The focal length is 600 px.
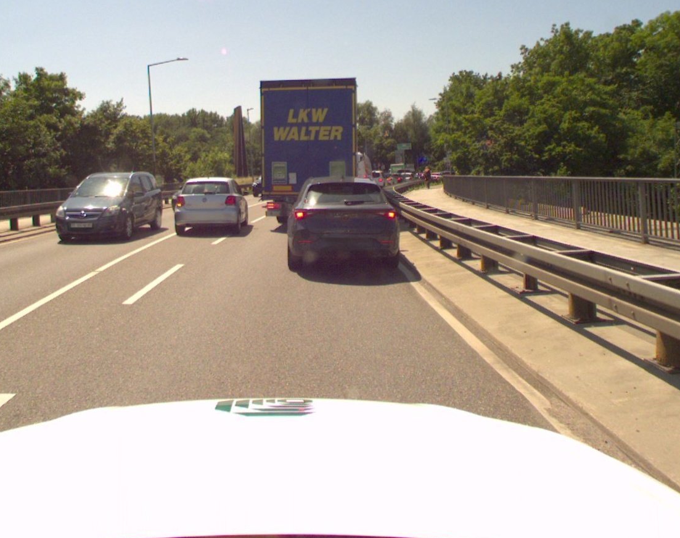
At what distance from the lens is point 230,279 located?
8.38m

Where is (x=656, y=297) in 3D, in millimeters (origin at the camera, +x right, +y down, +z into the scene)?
(1904, 139, 4086)

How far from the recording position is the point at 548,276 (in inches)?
223

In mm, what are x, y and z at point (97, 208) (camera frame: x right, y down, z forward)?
(-5718, -1343, 13282)

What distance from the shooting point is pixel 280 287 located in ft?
25.7

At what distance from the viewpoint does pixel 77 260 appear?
10133 mm

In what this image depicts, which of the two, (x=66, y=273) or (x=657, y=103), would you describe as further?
(x=657, y=103)

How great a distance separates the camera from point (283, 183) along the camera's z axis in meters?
16.1

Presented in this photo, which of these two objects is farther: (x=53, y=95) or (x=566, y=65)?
(x=566, y=65)

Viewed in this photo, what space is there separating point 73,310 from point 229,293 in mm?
1883

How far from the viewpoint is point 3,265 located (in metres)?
9.54

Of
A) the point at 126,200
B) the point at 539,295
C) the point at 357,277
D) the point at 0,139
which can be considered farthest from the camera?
the point at 0,139

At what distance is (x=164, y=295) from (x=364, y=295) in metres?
2.46

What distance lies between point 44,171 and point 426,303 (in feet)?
97.2

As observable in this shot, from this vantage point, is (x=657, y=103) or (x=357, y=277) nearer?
(x=357, y=277)

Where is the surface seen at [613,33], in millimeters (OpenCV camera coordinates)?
(31095, -27134, 71078)

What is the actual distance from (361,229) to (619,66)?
219ft

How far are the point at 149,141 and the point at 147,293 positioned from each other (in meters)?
33.0

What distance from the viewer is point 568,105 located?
55.5 meters

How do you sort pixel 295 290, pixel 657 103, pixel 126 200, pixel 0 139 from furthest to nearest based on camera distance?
pixel 657 103
pixel 0 139
pixel 126 200
pixel 295 290

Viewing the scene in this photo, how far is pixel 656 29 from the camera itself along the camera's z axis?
63.7 metres

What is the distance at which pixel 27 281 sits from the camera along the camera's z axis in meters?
8.25

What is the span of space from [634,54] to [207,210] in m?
68.9
